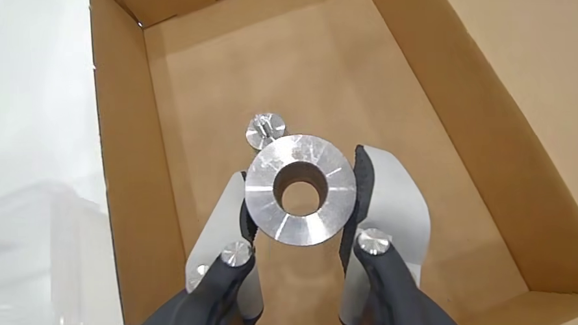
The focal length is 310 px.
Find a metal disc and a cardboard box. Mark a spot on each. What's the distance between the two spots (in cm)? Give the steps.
Metal disc: at (292, 159), depth ≈ 11.0 cm
Cardboard box: at (422, 14), depth ≈ 20.1 cm
Gap in the image plane ≈ 12.7 cm
Depth gap = 20.1 - 11.0 = 9.1 cm
Straight-line distance = sqrt(gap in the image plane^2 + depth gap^2) = sqrt(12.7^2 + 9.1^2) = 15.6 cm
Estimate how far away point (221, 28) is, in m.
0.270
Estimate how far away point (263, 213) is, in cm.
10.5
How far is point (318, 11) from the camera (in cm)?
26.5
